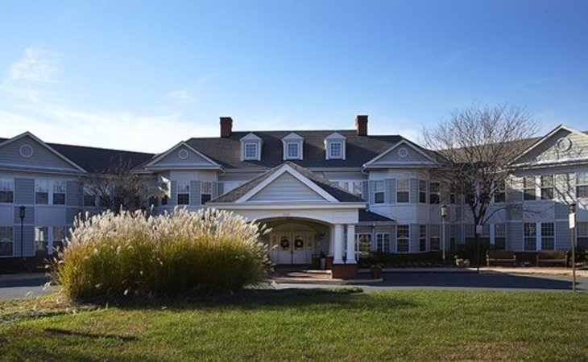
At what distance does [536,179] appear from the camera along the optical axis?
37.6m

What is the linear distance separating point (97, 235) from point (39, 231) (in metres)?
25.7

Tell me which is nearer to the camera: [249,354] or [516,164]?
[249,354]

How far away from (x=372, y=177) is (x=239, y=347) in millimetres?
31533

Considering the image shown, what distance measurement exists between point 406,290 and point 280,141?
27.0m

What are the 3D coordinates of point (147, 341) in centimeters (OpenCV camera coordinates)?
(-220, 242, 942)

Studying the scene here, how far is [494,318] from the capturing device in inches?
442

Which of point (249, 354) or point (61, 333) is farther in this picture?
point (61, 333)

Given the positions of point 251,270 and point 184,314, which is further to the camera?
point 251,270

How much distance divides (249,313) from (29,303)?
19.5ft

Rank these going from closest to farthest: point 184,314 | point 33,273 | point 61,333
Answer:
point 61,333 < point 184,314 < point 33,273

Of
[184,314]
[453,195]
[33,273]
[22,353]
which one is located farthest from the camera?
[453,195]

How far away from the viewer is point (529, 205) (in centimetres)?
3788

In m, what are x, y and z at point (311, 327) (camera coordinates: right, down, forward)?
(0.29, 2.44, 10.45)

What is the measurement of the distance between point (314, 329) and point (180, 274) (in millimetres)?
5757

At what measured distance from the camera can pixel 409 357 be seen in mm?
8195

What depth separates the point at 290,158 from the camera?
41.2 metres

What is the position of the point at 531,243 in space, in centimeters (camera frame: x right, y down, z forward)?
(1437, 378, 3797)

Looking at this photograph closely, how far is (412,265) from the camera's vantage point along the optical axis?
1425 inches

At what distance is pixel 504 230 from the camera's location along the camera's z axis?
131 feet

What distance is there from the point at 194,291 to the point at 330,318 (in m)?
4.84

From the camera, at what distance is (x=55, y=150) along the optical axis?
126 ft

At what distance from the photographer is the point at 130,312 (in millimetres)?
12656
